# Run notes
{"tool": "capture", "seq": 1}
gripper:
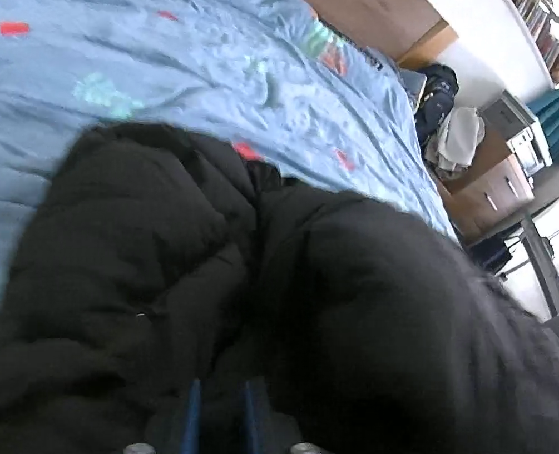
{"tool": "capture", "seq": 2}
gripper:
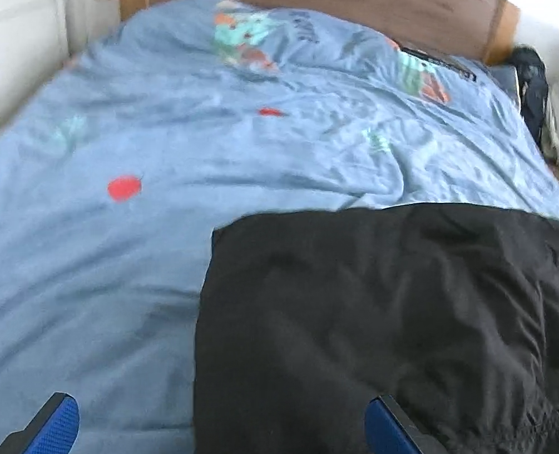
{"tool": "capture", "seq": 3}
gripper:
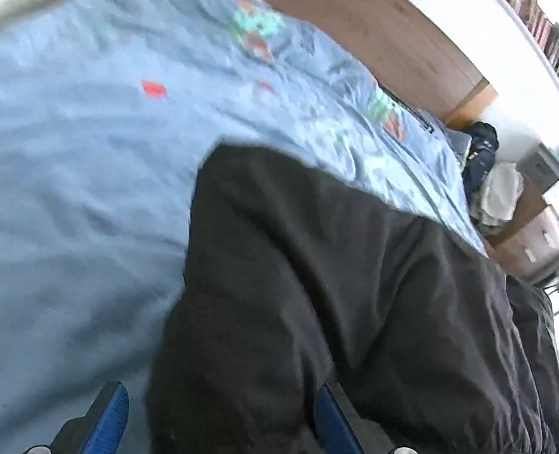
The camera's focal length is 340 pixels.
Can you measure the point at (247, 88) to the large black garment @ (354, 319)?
About 55 cm.

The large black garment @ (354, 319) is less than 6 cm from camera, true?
Nope

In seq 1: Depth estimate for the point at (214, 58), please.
Around 51 cm.

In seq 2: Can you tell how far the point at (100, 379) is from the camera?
Somewhere near 21 cm.

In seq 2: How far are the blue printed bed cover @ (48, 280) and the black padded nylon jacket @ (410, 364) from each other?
I'd say 30 cm.

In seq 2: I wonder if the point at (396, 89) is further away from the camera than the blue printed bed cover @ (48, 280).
Yep

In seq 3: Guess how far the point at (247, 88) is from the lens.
Around 61 cm.

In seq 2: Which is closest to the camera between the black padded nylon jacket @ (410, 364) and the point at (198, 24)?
Going with the black padded nylon jacket @ (410, 364).

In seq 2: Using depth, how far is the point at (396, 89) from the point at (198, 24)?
Roughly 56 cm.

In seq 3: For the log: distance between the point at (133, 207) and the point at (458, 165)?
Roughly 154 cm in a straight line.

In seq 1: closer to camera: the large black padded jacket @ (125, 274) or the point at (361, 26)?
The large black padded jacket @ (125, 274) is closer.

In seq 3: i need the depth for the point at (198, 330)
Maybe 12 cm.

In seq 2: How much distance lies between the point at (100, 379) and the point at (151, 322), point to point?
Around 6 cm.

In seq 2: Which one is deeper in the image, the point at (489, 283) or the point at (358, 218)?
It's the point at (358, 218).

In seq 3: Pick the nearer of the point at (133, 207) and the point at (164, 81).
That's the point at (133, 207).

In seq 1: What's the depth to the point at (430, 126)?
The point at (430, 126) sits about 147 cm away.

